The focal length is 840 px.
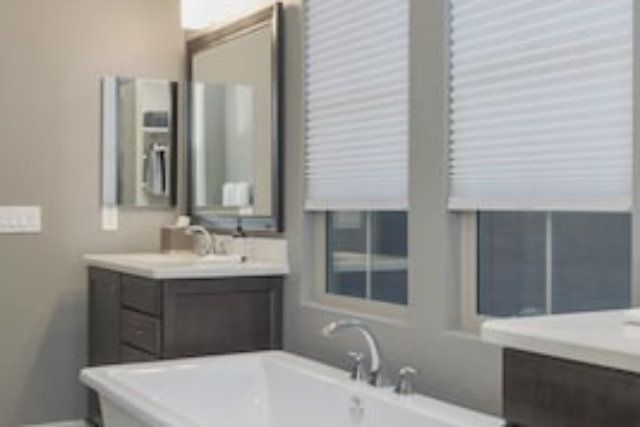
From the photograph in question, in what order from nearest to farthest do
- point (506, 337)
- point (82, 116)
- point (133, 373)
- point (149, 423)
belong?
point (506, 337) < point (149, 423) < point (133, 373) < point (82, 116)

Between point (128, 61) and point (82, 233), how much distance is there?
0.95m

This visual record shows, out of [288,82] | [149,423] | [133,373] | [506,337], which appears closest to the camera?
[506,337]

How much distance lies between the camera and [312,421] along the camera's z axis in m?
2.94

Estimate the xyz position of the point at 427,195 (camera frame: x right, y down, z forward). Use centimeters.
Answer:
(35, -6, 281)

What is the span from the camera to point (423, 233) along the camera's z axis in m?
2.83

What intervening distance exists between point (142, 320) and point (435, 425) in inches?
64.8

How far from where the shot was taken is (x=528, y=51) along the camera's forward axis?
244 cm

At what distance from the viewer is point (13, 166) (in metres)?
4.15

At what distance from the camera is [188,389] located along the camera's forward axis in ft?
9.87

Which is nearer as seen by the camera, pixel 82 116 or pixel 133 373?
pixel 133 373

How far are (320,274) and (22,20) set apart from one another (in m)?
2.04

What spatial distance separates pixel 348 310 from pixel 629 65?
151cm

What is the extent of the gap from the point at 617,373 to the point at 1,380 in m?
3.42

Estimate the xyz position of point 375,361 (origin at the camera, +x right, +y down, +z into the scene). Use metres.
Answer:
(0.17, 0.48, 2.73)

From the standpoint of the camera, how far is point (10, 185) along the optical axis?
414cm

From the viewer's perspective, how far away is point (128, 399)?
2527 millimetres

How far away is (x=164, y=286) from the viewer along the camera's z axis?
3423 millimetres

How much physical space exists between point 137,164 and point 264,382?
173cm

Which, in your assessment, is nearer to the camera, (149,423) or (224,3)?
(149,423)

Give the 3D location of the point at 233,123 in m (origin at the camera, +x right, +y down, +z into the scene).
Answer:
(-0.42, -0.44, 4.07)

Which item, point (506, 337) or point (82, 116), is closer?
point (506, 337)

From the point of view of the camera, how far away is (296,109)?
11.8ft
